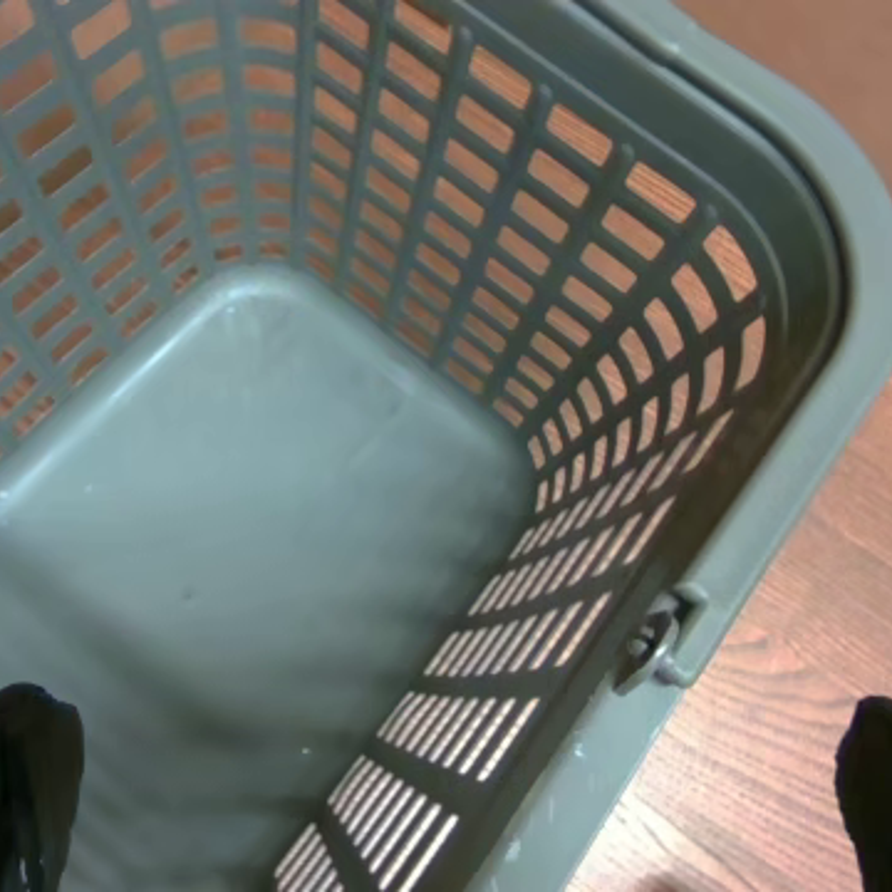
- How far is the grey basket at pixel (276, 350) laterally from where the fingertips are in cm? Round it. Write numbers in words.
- ten centimetres to the left
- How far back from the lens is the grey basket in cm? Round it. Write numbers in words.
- forty-seven centimetres
